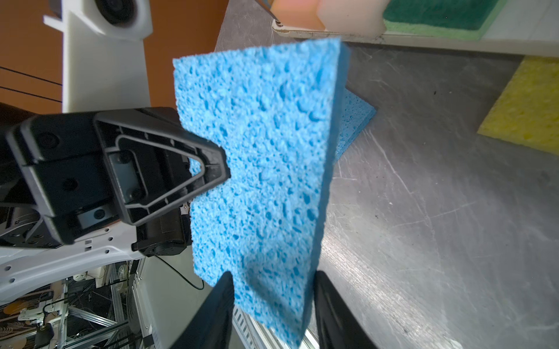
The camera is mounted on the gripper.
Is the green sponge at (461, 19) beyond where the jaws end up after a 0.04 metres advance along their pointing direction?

Yes.

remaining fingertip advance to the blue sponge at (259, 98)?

Moving straight along its axis, the tool tip reaches the level of the blue sponge at (259, 98) after 1.9 centimetres.

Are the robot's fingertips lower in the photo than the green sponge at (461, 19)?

Yes.

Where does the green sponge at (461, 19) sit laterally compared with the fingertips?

The arm's lateral step to align the jaws with the green sponge at (461, 19) is 13.3 centimetres to the right.

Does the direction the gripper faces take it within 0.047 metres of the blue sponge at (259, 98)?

No.

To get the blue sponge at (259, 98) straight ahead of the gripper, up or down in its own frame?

In the gripper's own frame, pointing straight at the blue sponge at (259, 98) requires the gripper to move up.

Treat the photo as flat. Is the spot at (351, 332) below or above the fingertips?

In the photo, the spot at (351, 332) is below the fingertips.

